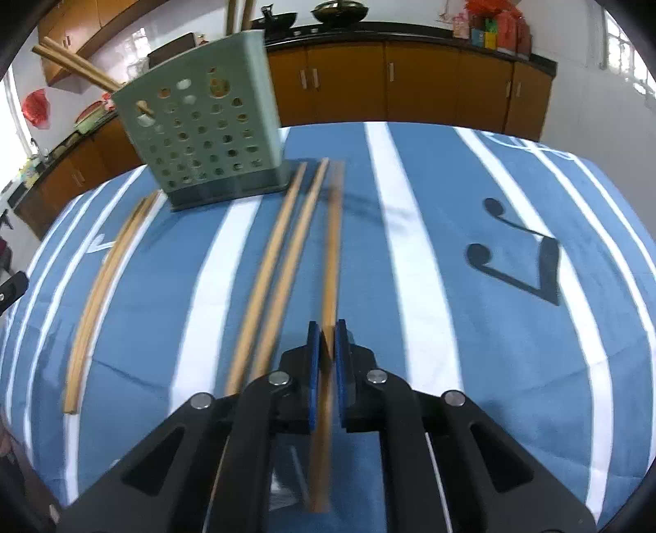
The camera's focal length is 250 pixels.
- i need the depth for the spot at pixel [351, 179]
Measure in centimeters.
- 21.8cm
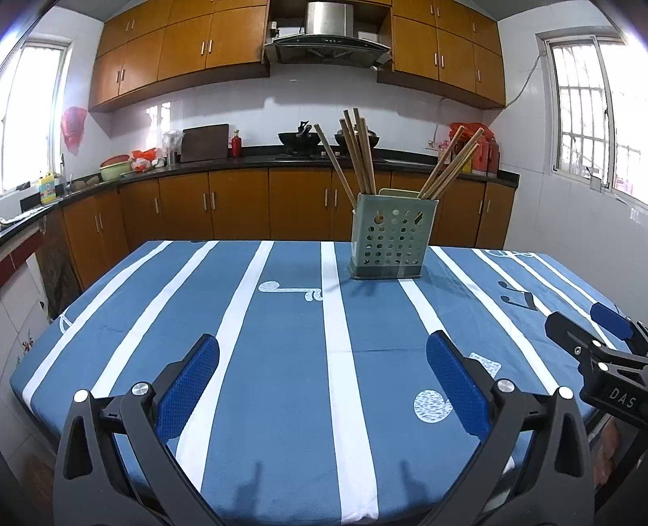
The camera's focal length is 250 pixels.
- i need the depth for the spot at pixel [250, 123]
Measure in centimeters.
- 173.5cm
